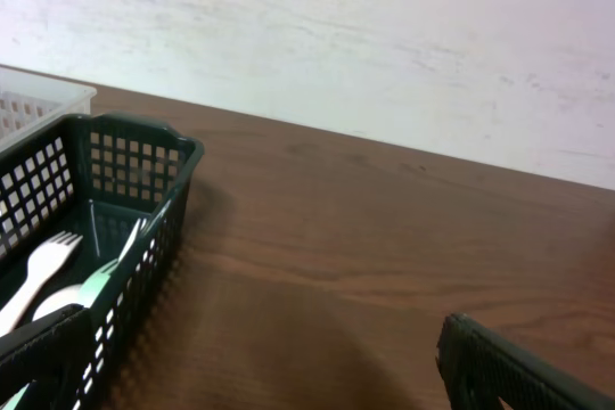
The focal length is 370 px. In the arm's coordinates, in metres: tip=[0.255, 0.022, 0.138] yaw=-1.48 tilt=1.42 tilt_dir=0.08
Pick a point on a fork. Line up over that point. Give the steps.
Fork: at (32, 279)
Where the gripper would land: below the picture
Offset right in the picture ≈ -0.155 m
Offset up in the picture ≈ 0.130 m
Picture right, in the arm's axes = (cos(yaw), sin(yaw)) = (cos(-1.48), sin(-1.48)) = (0.091, -0.996)
Picture up, in the arm's axes = (-sin(yaw), cos(yaw)) = (0.996, 0.091)
Move = offset right · picture right + offset up · picture up = -0.155 · (0.091, -0.996) + 0.130 · (0.996, 0.091) = (0.115, 0.166) m
Goal = tip + move = (0.255, 0.022) + (0.115, 0.166) = (0.370, 0.188) m
Length of the move = √(0.115² + 0.166²) = 0.202 m
Lined up to begin with (within 0.02 m)? 0.202 ≥ 0.02, so no
